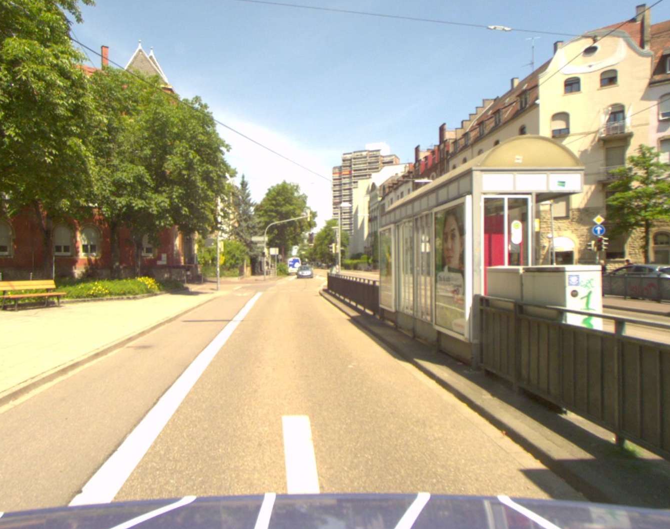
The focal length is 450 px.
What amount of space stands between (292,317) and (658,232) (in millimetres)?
35718

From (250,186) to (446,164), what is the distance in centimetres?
2676

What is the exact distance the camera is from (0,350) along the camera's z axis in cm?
742

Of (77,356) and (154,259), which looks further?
(154,259)

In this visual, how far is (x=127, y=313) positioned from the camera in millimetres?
13556

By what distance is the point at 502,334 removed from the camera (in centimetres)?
531

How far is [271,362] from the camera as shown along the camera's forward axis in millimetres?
7463

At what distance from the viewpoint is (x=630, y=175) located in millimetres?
36522

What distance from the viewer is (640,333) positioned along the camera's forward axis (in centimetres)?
1122

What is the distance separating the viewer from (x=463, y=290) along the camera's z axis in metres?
5.99

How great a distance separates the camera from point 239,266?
1796 inches

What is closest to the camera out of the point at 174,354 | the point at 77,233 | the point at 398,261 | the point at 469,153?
the point at 174,354

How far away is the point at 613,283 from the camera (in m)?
18.3

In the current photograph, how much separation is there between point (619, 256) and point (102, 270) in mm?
41529

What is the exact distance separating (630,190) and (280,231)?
38.6m

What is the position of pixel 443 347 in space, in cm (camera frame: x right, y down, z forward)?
(154, 123, 706)

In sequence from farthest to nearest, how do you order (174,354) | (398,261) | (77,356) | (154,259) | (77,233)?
1. (154,259)
2. (77,233)
3. (398,261)
4. (174,354)
5. (77,356)

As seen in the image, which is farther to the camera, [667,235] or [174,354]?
[667,235]

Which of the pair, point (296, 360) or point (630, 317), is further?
point (630, 317)

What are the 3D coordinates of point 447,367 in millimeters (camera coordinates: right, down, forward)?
(1556, 1492, 6873)

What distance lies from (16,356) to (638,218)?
4313 cm

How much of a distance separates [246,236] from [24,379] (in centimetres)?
4928

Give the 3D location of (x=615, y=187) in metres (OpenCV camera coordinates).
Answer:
(20.43, -5.71, 37.45)
